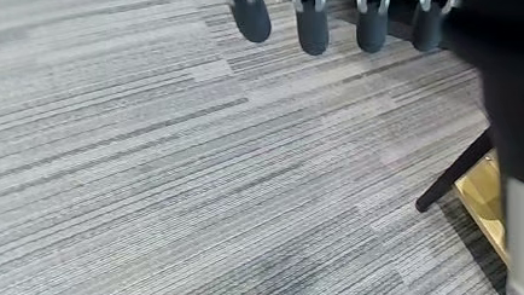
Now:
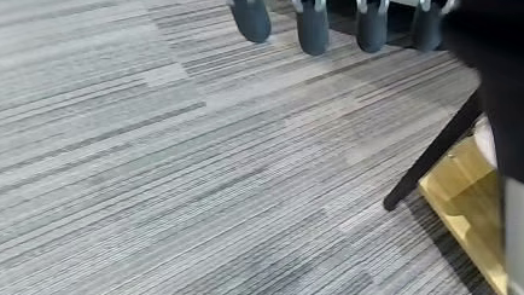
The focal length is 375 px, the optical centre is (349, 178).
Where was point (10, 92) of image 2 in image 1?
[68, 83]
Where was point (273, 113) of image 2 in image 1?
[310, 110]
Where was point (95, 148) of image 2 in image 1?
[144, 138]
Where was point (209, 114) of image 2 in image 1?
[251, 109]
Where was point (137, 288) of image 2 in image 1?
[177, 273]
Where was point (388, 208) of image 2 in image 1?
[420, 209]
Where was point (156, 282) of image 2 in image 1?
[195, 269]
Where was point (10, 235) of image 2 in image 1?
[64, 216]
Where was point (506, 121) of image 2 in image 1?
on the gripper
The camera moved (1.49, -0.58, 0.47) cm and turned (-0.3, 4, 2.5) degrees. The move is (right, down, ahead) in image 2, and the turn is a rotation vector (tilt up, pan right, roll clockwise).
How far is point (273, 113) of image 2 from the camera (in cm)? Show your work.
Same point in image 1: (310, 110)
Lens distortion: small
Corrected for the turn = (310, 110) rotated by (0.3, -4, -2.5) degrees = (280, 110)
Shift in x = 280 - 273 = 7 px, too small to triangulate
Depth by eye: about 72.9 cm
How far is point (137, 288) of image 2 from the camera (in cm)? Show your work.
Same point in image 1: (177, 273)
Lens distortion: small
Corrected for the turn = (177, 273) rotated by (0.3, -4, -2.5) degrees = (149, 282)
Shift in x = 149 - 137 = 12 px
Pixels from centre = 149 - 349 = -200 px
Depth = (focal length * move right - pixels from centre * move ahead) / shift = (375 * 1.49 - (-200) * 0.47) / 12 = (558.75 - (-94)) / 12 = 652.75 / 12 = 54.4 cm
